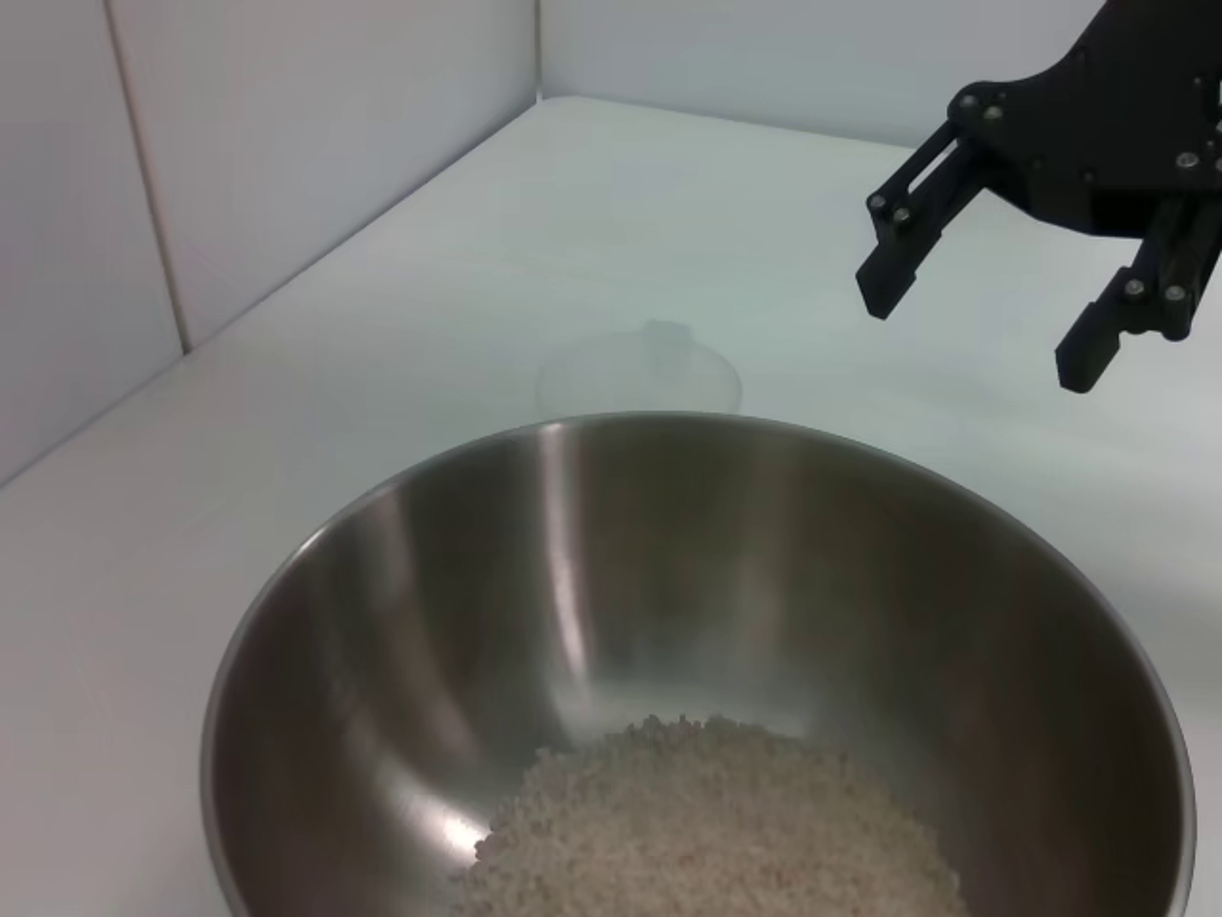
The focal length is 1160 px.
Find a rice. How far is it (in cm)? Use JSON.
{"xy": [718, 816], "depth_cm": 34.4}
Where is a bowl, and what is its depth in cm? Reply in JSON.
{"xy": [554, 583], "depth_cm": 37.1}
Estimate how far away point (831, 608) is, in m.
0.367
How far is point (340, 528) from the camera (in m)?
0.318
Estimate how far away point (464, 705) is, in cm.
35.3
